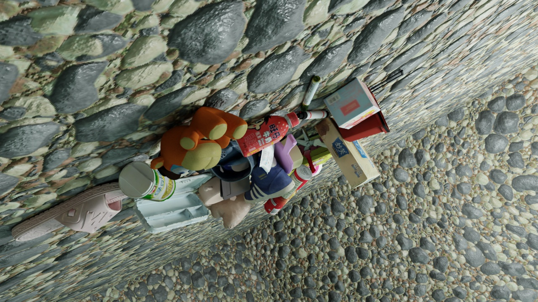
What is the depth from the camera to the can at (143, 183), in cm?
74.0
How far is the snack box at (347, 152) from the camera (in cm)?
112.6
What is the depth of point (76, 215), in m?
0.712
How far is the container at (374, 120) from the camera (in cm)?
101.4
